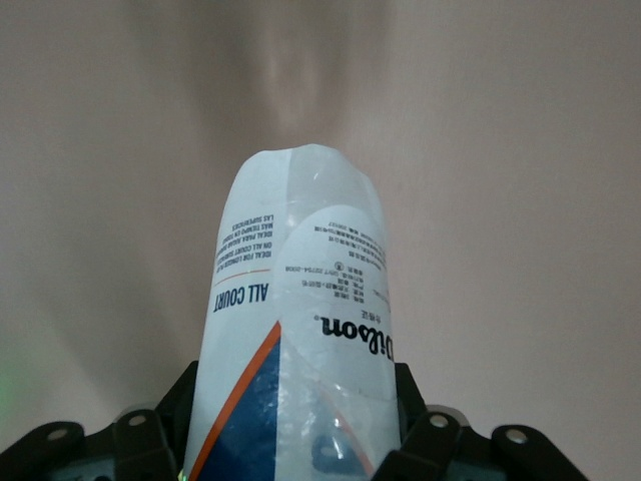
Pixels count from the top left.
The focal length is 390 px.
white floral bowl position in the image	not in view
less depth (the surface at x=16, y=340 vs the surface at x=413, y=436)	surface at x=413, y=436
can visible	yes
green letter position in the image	no green letter in this image
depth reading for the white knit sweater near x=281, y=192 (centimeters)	no white knit sweater visible
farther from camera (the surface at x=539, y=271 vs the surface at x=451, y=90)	surface at x=539, y=271
